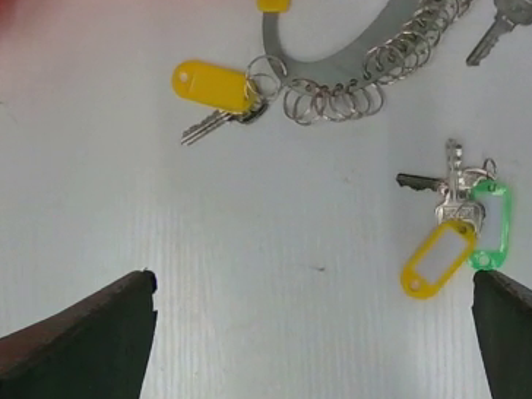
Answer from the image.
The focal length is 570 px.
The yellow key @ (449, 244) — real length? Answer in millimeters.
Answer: about 49 millimeters
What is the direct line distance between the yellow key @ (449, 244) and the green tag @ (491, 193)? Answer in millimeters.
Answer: about 35 millimeters
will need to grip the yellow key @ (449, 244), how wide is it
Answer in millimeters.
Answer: about 22 millimeters
